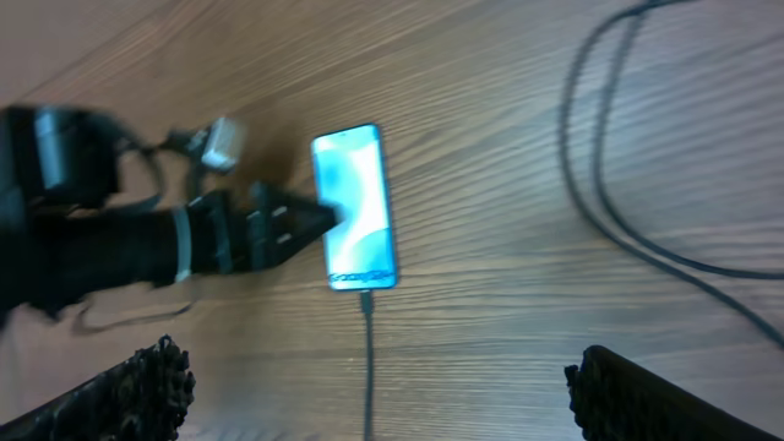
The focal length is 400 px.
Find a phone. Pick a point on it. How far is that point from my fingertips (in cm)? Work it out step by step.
Where the fingertips would meet: pixel (387, 364), depth ≈ 9.5 cm
Phone: pixel (347, 148), depth ≈ 38.7 cm
Forward = object depth − fingertip depth = 38.7 − 9.5 = 29.2 cm
Right of the fingertips ≈ -4.0 cm
Down from the fingertips ≈ -10.3 cm
Distance = √(forward² + right² + down²) = √(29.2² + (-4.0)² + (-10.3)²) = 31.2 cm
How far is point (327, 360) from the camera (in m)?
0.42
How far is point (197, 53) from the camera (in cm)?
48.1
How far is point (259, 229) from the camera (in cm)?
29.9
